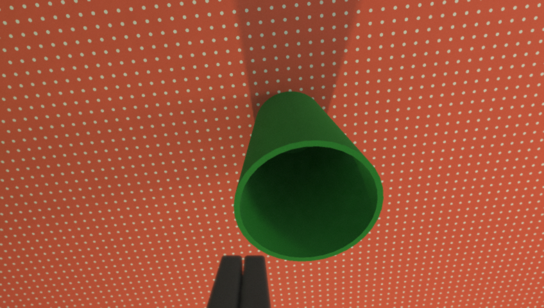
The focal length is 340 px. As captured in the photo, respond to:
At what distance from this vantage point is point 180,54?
0.232 meters

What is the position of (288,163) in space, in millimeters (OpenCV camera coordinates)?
(13, 7, 260)

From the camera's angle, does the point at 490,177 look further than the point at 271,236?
Yes

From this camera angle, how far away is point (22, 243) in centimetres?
30.6

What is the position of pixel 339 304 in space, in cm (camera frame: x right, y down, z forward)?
(7.3, 16.3, 36.8)

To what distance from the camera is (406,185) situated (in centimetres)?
29.6

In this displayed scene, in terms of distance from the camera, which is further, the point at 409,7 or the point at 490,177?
the point at 490,177

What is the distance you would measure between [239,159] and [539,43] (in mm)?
234

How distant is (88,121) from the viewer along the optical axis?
0.829 feet

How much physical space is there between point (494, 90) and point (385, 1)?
11.2cm

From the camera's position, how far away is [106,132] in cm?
25.8

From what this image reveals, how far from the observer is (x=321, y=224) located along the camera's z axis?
0.205 m

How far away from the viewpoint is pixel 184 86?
0.243 metres

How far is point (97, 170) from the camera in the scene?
0.273 metres

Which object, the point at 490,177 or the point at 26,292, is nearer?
the point at 490,177

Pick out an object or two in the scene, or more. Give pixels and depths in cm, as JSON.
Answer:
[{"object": "cup", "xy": [304, 183], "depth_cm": 23.8}]

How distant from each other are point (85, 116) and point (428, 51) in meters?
0.254

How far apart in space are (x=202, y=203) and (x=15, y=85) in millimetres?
160
